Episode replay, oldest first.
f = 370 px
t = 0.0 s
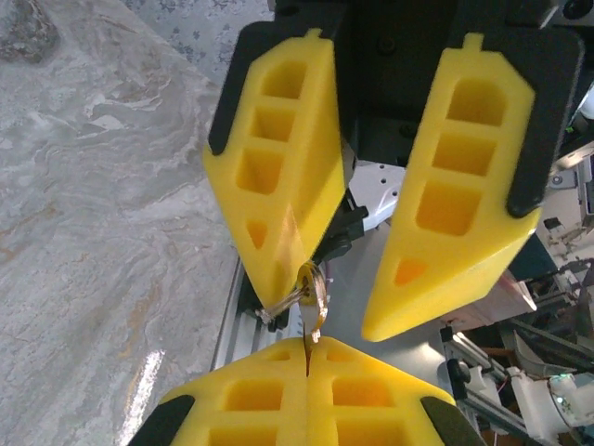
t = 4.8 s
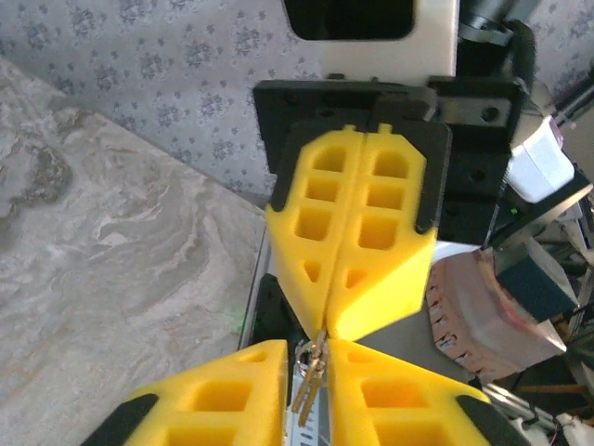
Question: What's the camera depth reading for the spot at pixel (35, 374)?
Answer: about 0.330 meters

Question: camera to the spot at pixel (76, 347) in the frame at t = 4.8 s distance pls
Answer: about 0.363 meters

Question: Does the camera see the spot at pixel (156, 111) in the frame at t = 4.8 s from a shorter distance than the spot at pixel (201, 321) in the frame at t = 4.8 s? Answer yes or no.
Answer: no

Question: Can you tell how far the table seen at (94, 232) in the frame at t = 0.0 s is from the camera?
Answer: about 0.331 meters

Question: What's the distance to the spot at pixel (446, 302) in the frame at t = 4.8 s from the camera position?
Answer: about 0.764 meters

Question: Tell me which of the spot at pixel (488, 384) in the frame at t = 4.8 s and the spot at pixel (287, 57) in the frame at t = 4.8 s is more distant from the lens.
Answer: the spot at pixel (488, 384) in the frame at t = 4.8 s

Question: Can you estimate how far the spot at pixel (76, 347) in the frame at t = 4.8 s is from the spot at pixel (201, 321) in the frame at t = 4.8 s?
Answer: about 0.146 meters

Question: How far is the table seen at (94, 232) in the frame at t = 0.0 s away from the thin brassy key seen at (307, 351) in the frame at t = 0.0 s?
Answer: about 0.312 meters

